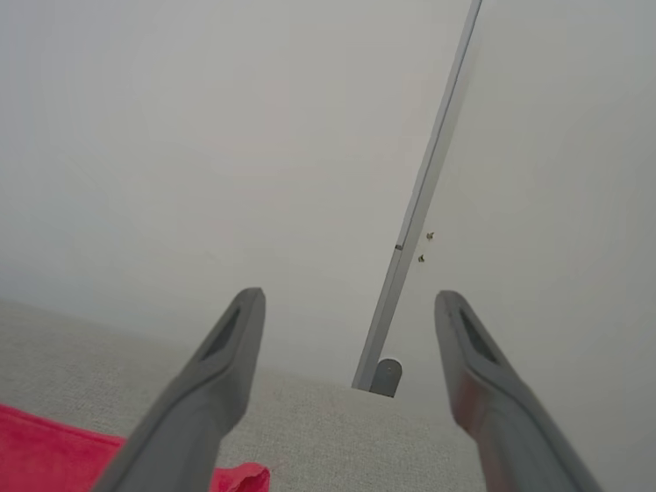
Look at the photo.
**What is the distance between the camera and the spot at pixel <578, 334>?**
roughly 63.4 cm

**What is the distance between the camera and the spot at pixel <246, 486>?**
roughly 27.4 cm

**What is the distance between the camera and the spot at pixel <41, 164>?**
roughly 53.9 cm

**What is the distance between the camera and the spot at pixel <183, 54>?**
roughly 50.2 cm

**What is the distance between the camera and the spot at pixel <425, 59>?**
roughly 49.3 cm

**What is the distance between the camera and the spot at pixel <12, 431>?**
roughly 28.6 cm

